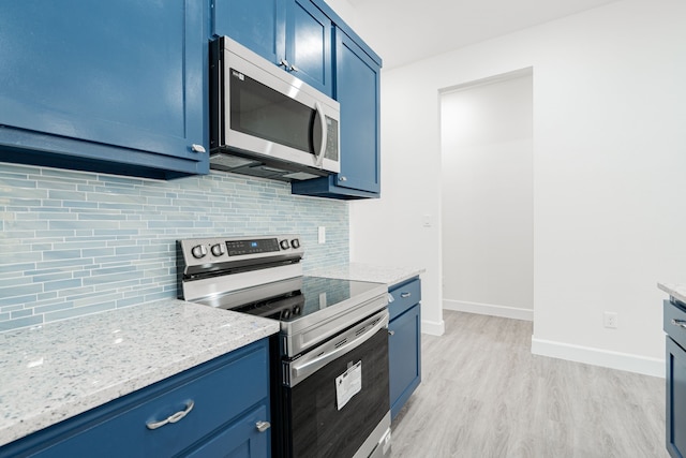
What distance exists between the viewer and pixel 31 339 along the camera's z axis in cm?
86

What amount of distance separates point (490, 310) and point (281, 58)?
3.80 metres

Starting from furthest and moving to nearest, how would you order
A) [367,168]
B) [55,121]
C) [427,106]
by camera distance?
1. [427,106]
2. [367,168]
3. [55,121]

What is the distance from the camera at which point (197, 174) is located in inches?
44.7

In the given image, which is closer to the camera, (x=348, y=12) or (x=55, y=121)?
(x=55, y=121)

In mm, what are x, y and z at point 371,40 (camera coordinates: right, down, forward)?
(269, -1787, 3055)

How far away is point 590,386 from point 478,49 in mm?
2977

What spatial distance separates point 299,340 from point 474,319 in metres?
3.45

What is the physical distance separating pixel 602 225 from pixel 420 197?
1.52m

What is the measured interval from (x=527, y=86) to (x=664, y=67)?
144cm

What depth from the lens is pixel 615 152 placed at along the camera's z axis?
253 cm

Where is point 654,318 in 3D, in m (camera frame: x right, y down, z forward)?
(2.35, 0.67, 2.43)

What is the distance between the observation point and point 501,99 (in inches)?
152

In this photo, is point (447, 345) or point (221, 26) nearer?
point (221, 26)

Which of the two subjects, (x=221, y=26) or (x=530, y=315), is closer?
(x=221, y=26)

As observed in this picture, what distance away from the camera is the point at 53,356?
0.74 metres

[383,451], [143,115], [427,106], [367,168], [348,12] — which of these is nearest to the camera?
[143,115]

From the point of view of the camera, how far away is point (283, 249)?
1742 mm

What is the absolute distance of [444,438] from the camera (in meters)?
1.75

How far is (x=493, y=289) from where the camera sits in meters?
4.02

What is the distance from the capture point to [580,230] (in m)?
2.66

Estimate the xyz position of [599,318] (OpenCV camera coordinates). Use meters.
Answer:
(2.08, 0.72, 2.61)

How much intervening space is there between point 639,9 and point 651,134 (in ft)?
3.15
